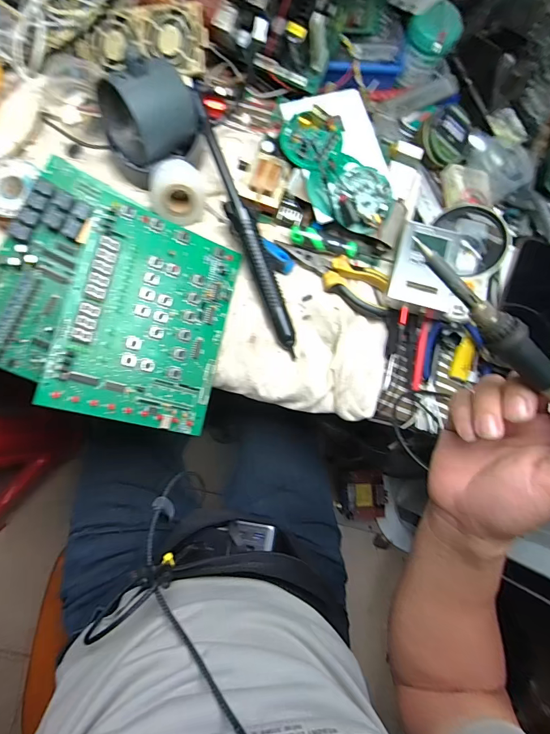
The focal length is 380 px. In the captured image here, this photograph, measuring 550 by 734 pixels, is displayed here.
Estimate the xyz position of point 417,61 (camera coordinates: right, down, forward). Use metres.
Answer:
(0.178, -0.380, 0.483)

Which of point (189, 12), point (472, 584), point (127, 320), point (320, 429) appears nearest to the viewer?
point (472, 584)

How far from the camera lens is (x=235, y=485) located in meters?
0.606

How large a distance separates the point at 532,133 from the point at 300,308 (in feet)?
1.346

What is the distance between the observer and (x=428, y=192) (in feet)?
1.617

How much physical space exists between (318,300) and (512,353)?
259 millimetres

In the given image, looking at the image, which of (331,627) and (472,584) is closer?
(472,584)

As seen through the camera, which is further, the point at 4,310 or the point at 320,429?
the point at 320,429

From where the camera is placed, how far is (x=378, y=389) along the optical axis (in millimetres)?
463

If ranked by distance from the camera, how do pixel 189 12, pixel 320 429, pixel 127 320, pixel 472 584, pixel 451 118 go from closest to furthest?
1. pixel 472 584
2. pixel 127 320
3. pixel 189 12
4. pixel 451 118
5. pixel 320 429

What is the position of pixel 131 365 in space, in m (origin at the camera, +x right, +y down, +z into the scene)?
(-0.146, -0.002, 0.383)

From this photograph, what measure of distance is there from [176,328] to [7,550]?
35.33 inches

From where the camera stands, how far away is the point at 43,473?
0.915 meters

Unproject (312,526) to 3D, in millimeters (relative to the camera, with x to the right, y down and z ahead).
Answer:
(54, 230, 540)

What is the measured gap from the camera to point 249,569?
15.31 inches

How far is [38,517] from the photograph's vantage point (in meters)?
0.943

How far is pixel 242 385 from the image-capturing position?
1.505 feet

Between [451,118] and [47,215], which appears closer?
[47,215]

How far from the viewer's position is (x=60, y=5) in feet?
1.388

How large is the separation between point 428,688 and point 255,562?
18.6 cm

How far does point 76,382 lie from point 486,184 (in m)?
0.548

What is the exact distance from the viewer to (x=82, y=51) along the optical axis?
440 millimetres

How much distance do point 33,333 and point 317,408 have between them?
0.325 metres
